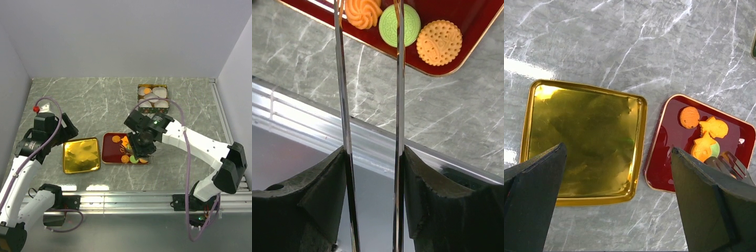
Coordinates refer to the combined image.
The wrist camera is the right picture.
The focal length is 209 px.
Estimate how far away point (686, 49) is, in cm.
37.1
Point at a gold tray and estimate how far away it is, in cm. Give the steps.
Pixel: (584, 124)
Endpoints: (574, 206), (590, 85)
Apparent size = sqrt((590 - 574)^2 + (206 - 85)^2) = 122 px
Physical size ≈ 18.1 cm
Depth = focal length * physical size / apparent size = 209 * 18.1 / 122 = 31.0 cm
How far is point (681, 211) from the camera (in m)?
0.119
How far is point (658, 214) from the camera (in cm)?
38.2
